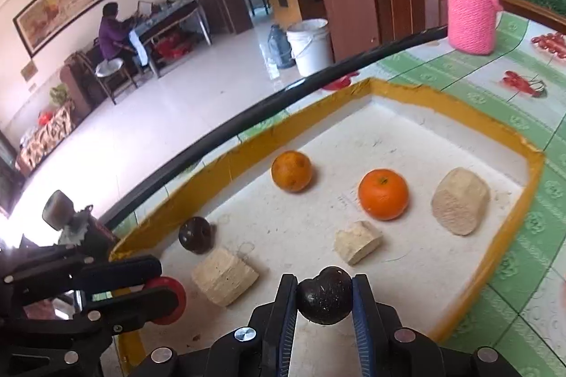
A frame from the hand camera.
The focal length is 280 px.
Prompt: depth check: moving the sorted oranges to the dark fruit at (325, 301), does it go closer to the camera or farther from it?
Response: closer

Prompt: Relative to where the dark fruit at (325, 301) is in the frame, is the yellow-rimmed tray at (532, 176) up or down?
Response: up

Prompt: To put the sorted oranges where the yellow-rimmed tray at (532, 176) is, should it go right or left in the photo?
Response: right

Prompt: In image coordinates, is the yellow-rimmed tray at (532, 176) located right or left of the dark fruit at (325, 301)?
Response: right

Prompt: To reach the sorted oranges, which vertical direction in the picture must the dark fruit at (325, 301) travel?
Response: up

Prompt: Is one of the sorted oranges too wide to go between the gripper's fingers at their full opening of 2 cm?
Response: yes

